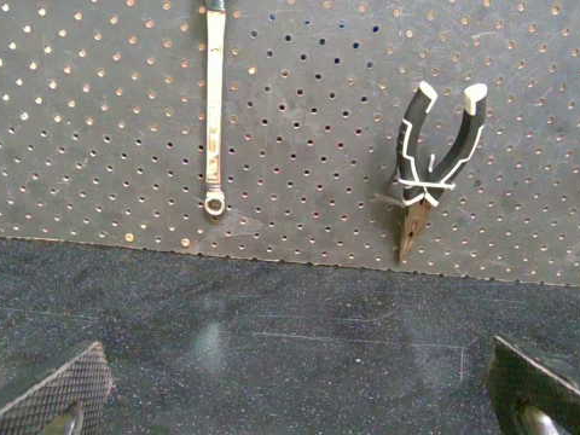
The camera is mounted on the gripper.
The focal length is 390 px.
the wrench camera depth (cm):
31.5
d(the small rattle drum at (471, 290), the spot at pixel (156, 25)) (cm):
no small rattle drum in this image
